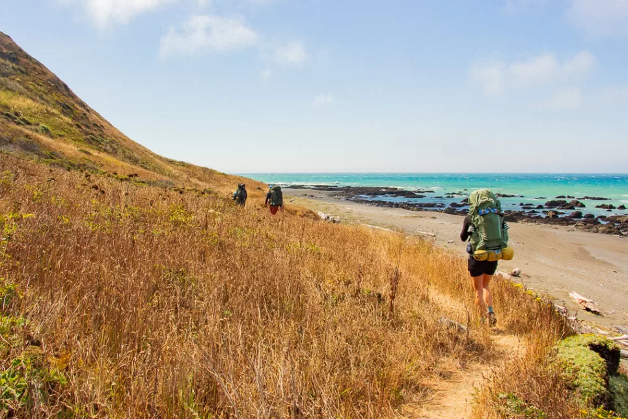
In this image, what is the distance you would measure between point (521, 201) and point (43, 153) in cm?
4948

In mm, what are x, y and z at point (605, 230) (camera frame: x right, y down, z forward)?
(20092, 1457, 22299)

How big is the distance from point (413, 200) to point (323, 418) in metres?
44.6

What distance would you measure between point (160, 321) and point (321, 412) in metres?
1.54

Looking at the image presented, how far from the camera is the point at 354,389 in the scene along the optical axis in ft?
8.54

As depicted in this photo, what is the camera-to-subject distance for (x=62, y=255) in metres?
3.38

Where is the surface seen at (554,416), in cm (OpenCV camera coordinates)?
(170, 147, 230)

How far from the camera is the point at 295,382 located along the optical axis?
2264 mm

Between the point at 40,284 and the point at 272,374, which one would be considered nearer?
the point at 272,374

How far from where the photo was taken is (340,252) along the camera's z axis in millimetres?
6616

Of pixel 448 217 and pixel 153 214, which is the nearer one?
pixel 153 214

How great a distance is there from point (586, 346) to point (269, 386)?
308cm

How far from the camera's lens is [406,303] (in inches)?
179

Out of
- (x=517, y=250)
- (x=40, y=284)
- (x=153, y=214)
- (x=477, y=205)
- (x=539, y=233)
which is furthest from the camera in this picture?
(x=539, y=233)

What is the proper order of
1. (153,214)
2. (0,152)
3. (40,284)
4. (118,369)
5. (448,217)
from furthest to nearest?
(448,217)
(0,152)
(153,214)
(40,284)
(118,369)

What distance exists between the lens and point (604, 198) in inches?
1786

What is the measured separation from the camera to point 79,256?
362cm

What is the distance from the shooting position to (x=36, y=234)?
3.74 m

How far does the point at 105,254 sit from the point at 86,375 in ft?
6.62

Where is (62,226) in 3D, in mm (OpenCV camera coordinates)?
(-3338, 229, 4256)

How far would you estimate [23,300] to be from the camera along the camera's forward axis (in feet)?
8.32

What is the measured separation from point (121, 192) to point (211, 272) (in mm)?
6211
